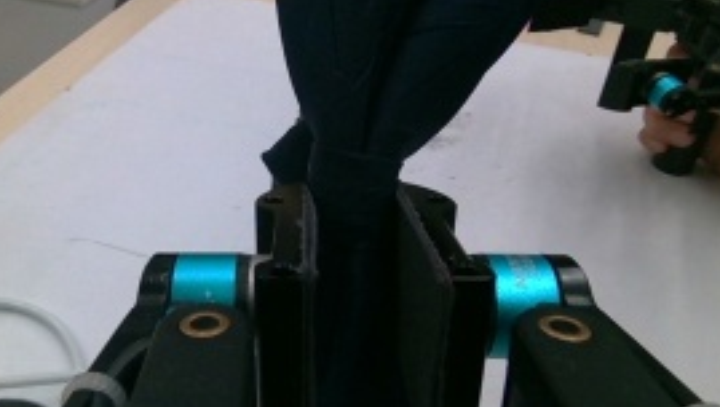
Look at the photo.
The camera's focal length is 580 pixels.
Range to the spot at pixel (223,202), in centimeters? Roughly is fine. 36 centimeters
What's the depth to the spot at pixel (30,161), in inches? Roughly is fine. 15 inches
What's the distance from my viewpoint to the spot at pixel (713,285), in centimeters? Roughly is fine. 33 centimeters
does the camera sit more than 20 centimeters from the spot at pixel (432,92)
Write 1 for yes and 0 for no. 0
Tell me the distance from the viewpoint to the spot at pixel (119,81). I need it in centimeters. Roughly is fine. 45 centimeters
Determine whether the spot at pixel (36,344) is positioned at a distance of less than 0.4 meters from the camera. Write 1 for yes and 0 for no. 1
